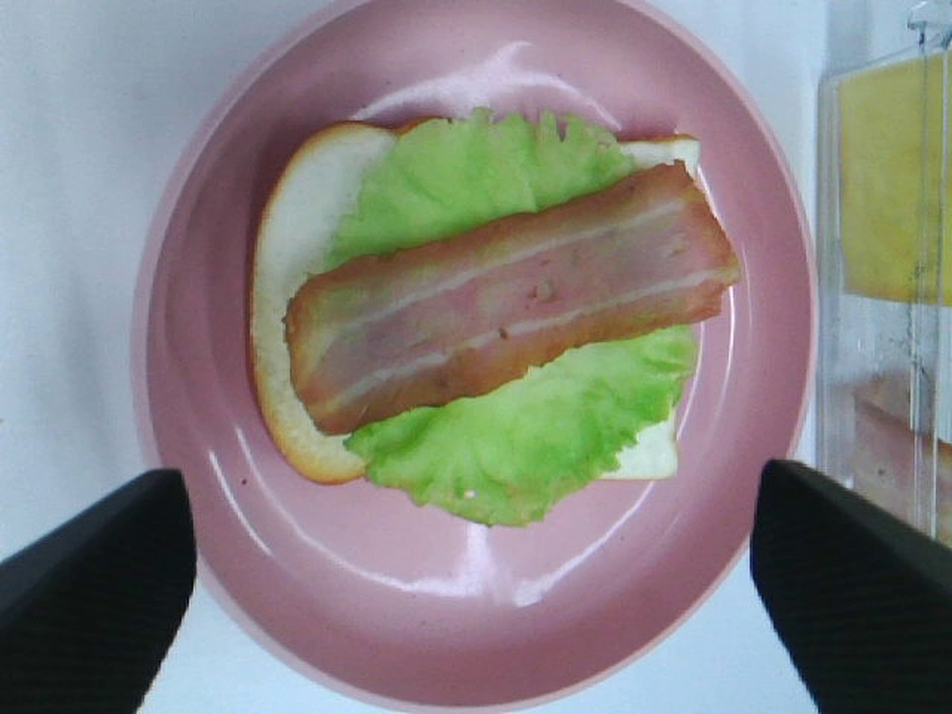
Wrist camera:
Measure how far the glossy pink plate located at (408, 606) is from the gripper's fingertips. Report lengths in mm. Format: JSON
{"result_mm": 120}
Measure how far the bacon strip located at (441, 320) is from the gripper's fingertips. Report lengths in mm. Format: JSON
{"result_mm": 77}
